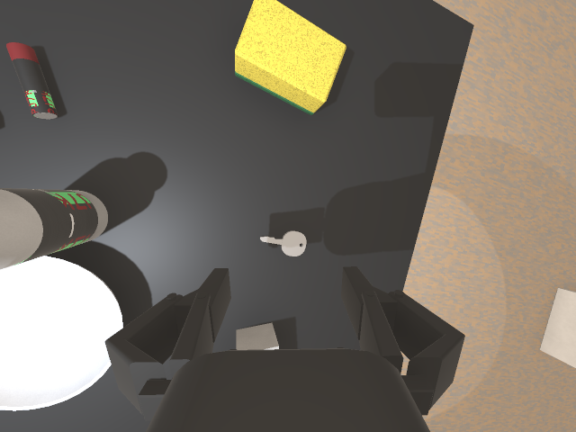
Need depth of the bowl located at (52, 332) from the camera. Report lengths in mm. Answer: 192 millimeters
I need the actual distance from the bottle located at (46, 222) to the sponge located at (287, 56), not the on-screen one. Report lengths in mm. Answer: 207 millimeters
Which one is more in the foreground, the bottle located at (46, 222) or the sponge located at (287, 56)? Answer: The bottle
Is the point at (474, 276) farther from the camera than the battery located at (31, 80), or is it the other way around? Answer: The point at (474, 276)
